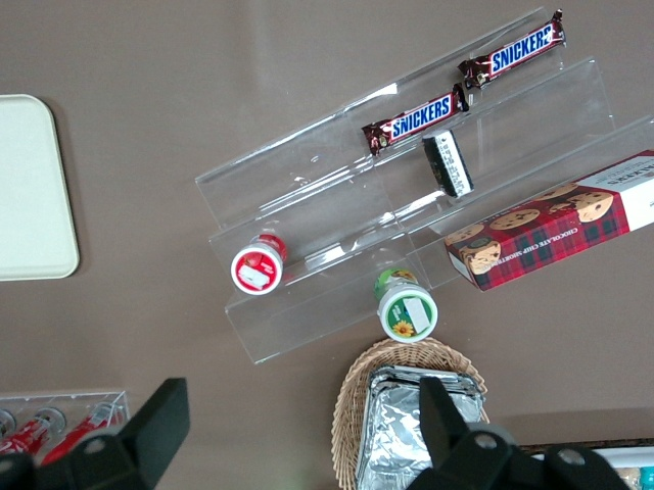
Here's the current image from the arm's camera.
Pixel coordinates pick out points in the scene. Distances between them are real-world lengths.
[INFO] distance between the spot at pixel (287, 453) and the spot at pixel (68, 241): 46.8cm.
[INFO] additional distance the spot at pixel (482, 224) beyond the spot at pixel (563, 243): 10.1cm.
[INFO] measured depth of the spot at pixel (479, 176): 56.6cm.
[INFO] range offset the spot at pixel (68, 241) behind the spot at pixel (496, 276): 21.2cm.
[INFO] range to the spot at pixel (287, 453): 66.5cm.
[INFO] distance from the spot at pixel (482, 224) to the spot at pixel (234, 351): 41.0cm.
[INFO] the spot at pixel (234, 351) depth: 62.9cm.
